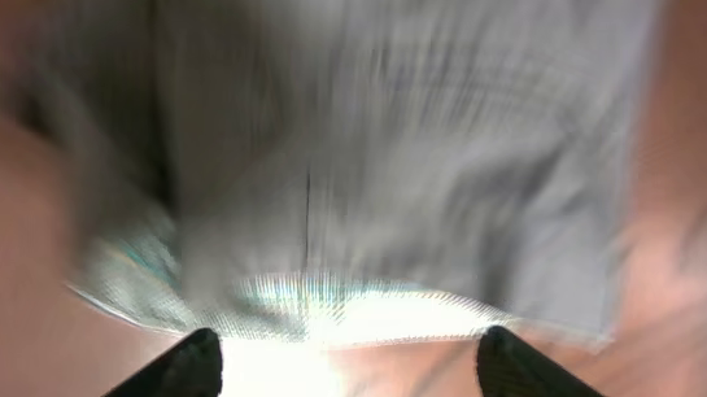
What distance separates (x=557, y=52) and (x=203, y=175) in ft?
0.713

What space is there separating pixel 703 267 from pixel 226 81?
1.150 ft

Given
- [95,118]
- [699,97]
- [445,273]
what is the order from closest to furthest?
[95,118] → [445,273] → [699,97]

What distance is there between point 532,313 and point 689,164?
0.168m

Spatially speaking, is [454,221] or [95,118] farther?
[454,221]

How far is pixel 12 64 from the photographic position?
0.541 ft

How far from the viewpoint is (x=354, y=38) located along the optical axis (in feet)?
0.697

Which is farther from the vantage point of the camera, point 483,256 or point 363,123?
point 483,256

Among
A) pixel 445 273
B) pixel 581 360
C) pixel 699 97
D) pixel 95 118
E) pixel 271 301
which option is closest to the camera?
pixel 95 118

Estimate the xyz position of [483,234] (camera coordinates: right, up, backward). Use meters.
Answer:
(0.074, -0.020, -0.240)

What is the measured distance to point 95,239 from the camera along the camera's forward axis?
0.176m

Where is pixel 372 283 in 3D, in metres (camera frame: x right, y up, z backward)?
(0.010, -0.044, -0.219)

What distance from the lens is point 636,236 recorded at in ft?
0.925

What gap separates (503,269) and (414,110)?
106 mm

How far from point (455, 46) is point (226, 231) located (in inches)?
6.16

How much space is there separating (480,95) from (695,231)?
0.205 meters

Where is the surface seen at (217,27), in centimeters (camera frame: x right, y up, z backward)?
(-6.2, 7.7, -19.0)

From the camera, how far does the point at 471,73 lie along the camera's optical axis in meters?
0.235

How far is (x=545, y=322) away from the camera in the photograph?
0.257m

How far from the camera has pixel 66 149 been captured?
17.2 cm

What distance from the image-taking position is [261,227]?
0.654 ft

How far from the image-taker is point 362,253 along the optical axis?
217 mm

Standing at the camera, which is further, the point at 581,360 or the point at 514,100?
the point at 581,360
